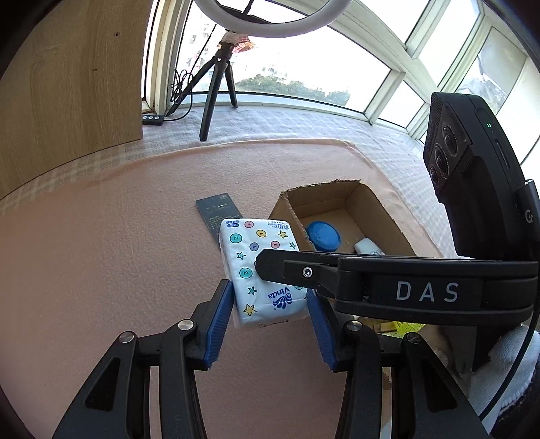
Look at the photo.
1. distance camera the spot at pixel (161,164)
0.283 metres
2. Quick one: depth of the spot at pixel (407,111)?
1.042 metres
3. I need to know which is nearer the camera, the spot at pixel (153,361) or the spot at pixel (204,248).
The spot at pixel (153,361)
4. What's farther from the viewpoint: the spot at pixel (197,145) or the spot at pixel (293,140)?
The spot at pixel (293,140)
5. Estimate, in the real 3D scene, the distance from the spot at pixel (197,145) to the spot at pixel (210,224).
0.175 metres
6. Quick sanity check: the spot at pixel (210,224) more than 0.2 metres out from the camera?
Yes
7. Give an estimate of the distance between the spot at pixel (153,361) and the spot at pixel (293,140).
0.465 metres
